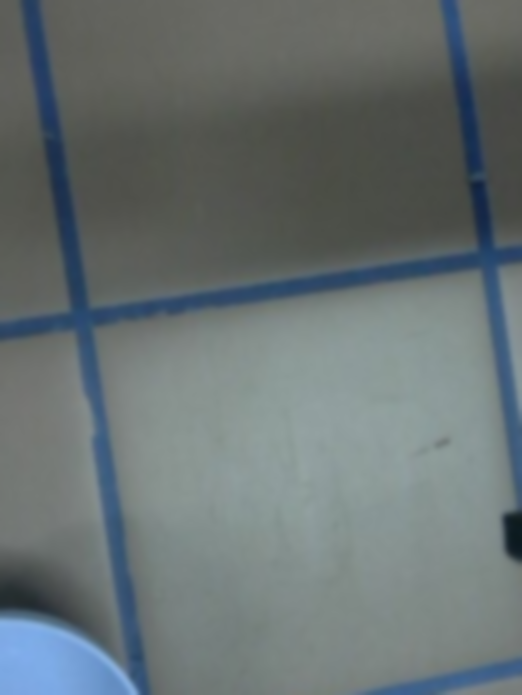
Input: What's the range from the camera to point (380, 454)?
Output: Depth: 50.0 cm.
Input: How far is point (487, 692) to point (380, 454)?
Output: Best guess: 15.5 cm.
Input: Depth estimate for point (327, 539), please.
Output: Close to 49.5 cm.
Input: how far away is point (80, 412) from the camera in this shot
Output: Estimated at 46.5 cm.
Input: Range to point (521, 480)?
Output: Estimated at 51.8 cm.
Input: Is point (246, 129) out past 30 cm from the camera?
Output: Yep.
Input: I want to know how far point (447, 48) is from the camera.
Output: Maybe 50.2 cm.
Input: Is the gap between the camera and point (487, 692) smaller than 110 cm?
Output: Yep.
